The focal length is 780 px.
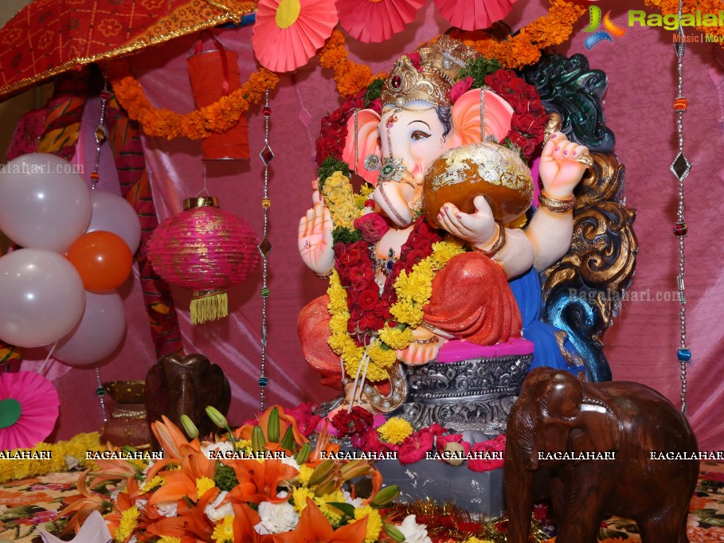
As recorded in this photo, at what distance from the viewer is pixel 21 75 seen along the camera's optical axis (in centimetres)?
439

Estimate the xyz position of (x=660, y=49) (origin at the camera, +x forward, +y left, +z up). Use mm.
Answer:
(3550, -1359, 1009)

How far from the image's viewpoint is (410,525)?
7.00 ft

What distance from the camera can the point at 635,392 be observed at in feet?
6.47

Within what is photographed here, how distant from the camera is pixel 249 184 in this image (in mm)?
4793

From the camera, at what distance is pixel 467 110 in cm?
312

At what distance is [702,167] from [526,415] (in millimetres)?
2153

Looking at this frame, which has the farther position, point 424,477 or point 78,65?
point 78,65

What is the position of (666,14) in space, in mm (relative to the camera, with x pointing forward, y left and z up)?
(3074, -1199, 1012)

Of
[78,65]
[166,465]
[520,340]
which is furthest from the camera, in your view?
[78,65]

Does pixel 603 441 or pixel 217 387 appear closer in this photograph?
pixel 603 441

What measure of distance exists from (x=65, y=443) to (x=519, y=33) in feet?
10.1

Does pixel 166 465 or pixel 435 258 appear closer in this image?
pixel 166 465

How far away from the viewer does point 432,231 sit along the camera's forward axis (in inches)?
118

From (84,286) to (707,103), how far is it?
126 inches

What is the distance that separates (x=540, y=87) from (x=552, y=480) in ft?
6.34

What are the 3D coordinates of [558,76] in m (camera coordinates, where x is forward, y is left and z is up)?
(3.34, -0.84, 0.84)

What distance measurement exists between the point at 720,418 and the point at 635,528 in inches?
47.1

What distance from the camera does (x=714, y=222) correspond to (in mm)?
3541

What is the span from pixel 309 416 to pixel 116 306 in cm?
182

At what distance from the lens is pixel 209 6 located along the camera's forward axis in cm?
418

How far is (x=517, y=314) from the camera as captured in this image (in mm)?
2890

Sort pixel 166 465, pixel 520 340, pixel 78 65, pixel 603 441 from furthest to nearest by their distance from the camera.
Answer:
1. pixel 78 65
2. pixel 520 340
3. pixel 166 465
4. pixel 603 441
